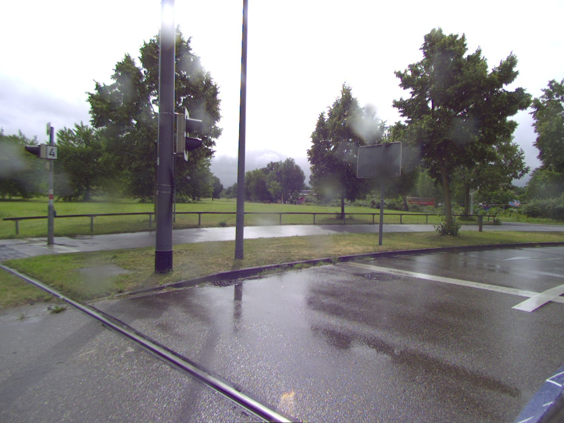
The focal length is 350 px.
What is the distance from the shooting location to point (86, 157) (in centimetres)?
4163

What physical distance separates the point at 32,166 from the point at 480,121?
160ft

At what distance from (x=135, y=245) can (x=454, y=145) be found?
1600 centimetres

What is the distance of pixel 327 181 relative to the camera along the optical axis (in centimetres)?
2243

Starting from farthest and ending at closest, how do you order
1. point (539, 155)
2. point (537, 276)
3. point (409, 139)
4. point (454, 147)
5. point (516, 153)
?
point (516, 153) > point (539, 155) > point (454, 147) > point (409, 139) > point (537, 276)

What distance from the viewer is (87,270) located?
23.0 ft

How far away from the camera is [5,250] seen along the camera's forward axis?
931 centimetres

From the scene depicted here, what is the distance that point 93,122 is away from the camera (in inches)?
598

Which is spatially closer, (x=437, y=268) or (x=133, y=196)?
(x=437, y=268)

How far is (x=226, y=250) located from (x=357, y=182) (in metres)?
14.4

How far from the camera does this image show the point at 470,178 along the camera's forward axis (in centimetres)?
2597

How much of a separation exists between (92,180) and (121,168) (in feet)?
89.5

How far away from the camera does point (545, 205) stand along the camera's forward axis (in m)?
35.9

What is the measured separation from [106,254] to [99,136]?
9462mm

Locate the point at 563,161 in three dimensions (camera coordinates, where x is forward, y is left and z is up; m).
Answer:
(19.63, -15.60, 2.68)

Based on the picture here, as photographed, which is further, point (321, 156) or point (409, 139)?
point (321, 156)

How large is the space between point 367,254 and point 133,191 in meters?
38.6

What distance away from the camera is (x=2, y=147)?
130ft

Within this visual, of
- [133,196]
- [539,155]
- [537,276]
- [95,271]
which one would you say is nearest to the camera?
[95,271]

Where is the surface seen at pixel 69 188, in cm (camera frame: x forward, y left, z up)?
(3957, 2423, 255)

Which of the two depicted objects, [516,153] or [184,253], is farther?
[516,153]

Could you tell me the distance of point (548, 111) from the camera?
67.1 ft

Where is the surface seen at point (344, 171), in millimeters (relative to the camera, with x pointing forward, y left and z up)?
(21851, -3916, 2371)
